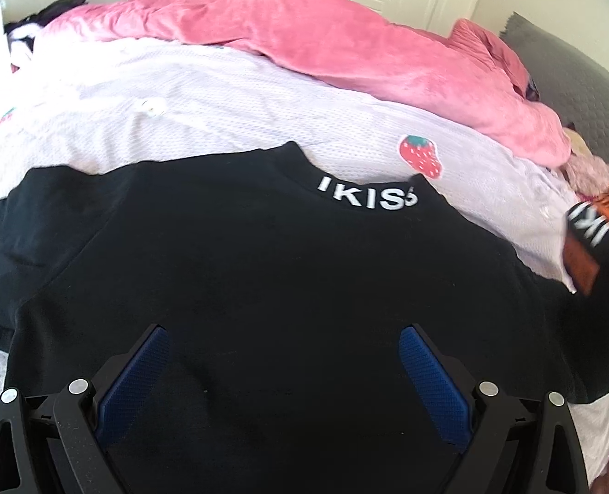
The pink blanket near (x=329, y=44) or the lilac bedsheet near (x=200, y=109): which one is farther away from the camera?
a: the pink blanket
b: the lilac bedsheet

a

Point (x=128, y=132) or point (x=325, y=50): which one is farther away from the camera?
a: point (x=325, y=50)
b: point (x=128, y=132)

a

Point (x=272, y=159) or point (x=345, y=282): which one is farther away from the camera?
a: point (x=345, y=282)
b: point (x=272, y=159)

b

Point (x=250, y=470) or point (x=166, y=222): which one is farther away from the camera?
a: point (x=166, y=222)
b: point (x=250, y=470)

a

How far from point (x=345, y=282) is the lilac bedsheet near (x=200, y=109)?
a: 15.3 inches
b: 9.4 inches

b

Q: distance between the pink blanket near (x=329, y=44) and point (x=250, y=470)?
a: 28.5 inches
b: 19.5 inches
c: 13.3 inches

b

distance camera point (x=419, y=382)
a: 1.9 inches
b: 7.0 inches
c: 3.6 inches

c

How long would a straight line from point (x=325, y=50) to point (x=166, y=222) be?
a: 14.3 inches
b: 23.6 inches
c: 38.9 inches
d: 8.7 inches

a

